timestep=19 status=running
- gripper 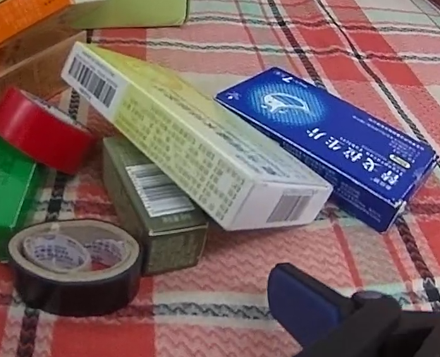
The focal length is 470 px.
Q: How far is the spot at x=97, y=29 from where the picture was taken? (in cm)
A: About 31.9 centimetres from the camera.
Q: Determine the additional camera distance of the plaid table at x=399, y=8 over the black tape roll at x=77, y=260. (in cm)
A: 28.4 centimetres, approximately.
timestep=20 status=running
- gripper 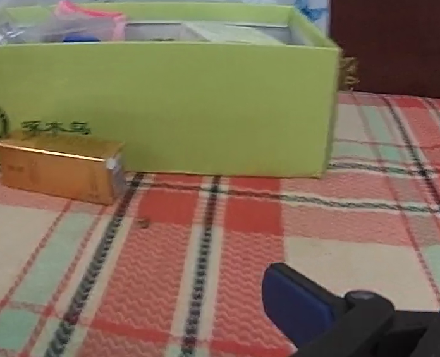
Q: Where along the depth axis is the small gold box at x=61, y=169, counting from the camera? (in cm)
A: 26.0 centimetres.
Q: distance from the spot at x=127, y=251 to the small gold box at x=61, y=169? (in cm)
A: Straight line: 7.0 centimetres.
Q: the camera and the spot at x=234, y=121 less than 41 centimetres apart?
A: Yes
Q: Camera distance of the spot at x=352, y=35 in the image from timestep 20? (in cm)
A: The depth is 46.3 centimetres.
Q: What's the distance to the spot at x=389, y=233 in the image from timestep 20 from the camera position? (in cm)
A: Approximately 25.6 centimetres.
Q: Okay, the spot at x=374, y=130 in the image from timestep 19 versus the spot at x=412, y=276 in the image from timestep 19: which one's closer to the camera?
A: The spot at x=412, y=276 in the image from timestep 19 is closer.
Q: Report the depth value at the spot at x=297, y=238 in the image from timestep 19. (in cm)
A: Maybe 19.0 centimetres.
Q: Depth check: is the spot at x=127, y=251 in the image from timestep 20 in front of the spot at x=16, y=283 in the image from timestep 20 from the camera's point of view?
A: No
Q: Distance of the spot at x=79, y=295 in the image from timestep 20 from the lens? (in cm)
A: I'd estimate 19.5 centimetres.
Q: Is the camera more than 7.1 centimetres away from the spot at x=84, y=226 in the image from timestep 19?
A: Yes
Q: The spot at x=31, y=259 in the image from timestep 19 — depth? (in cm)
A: 13.9 centimetres.
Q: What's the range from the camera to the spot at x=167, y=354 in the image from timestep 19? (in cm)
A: It's about 14.1 centimetres away.
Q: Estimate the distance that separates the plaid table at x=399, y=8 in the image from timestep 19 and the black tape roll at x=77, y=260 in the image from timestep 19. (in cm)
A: Close to 41.3 centimetres.
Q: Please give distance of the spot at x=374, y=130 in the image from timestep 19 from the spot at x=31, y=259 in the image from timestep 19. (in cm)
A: It comes to 17.0 centimetres.
